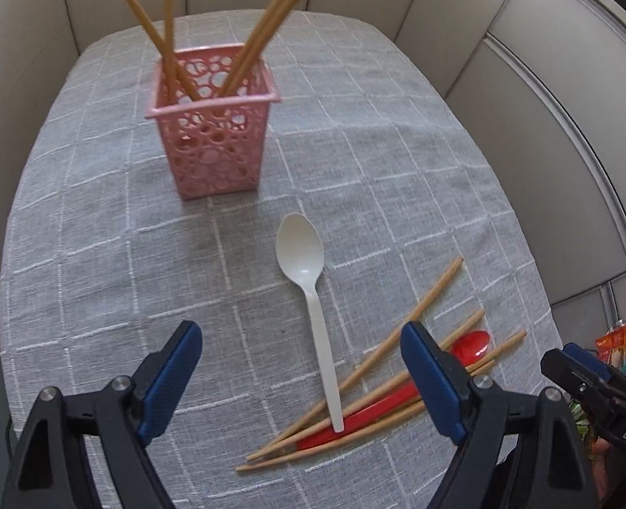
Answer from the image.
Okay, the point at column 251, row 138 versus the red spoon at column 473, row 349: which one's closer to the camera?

The point at column 251, row 138 is nearer.

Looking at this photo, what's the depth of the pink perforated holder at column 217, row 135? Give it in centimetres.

Depth: 15.6 centimetres.

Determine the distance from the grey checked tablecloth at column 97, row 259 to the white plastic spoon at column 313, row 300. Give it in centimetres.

Straight line: 16.9 centimetres.

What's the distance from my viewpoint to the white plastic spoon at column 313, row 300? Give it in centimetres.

It's 19.5 centimetres away.

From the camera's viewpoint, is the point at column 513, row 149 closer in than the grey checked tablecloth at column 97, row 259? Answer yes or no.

No.

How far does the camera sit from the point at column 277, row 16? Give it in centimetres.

13.0 centimetres or so.

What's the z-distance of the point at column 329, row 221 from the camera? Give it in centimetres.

The depth is 23.1 centimetres.

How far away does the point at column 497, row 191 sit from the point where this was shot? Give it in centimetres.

Somewhere near 30.3 centimetres.

